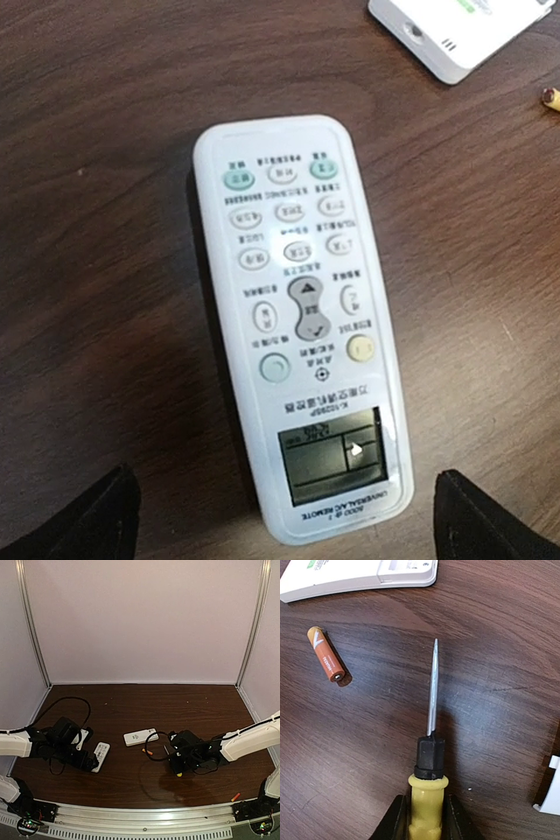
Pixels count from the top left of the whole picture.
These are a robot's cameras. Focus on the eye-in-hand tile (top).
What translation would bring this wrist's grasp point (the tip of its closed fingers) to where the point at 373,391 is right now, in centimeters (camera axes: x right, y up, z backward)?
(2.5, 2.3, -1.8)

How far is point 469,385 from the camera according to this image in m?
0.137

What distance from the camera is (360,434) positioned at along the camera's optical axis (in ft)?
0.353

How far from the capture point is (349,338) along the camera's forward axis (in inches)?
4.30

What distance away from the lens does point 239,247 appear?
10.6cm

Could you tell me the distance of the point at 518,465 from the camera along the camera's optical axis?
13.9 centimetres

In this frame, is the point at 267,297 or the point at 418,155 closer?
the point at 267,297

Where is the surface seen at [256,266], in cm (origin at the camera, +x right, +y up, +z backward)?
(-0.6, 0.4, -10.5)

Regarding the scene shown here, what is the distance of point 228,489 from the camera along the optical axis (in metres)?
0.120

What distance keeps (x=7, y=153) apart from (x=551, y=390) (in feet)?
0.810

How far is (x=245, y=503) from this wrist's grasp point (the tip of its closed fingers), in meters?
0.038

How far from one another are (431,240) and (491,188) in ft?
0.137

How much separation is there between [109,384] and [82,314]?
2.5cm

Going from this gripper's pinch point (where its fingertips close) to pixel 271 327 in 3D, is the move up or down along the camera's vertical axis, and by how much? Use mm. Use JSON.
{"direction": "up", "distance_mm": 43}

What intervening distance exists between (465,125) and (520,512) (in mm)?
179

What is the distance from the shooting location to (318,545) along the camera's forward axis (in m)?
0.123

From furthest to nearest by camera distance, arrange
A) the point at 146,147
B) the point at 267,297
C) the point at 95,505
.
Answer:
1. the point at 146,147
2. the point at 267,297
3. the point at 95,505

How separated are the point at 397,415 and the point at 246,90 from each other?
0.406 feet

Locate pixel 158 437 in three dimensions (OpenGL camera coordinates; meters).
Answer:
(-0.040, -0.051, -0.118)

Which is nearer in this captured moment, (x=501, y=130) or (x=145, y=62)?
(x=145, y=62)

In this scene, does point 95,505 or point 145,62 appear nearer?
point 95,505

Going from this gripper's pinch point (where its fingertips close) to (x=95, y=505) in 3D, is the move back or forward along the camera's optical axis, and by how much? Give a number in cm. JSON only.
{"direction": "back", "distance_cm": 2.2}

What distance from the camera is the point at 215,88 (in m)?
0.133

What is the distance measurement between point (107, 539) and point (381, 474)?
80 mm

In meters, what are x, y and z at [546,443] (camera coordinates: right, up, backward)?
(0.124, -0.075, -0.142)

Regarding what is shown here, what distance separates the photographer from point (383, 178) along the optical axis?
13.9 centimetres

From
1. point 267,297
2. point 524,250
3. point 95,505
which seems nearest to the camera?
point 95,505
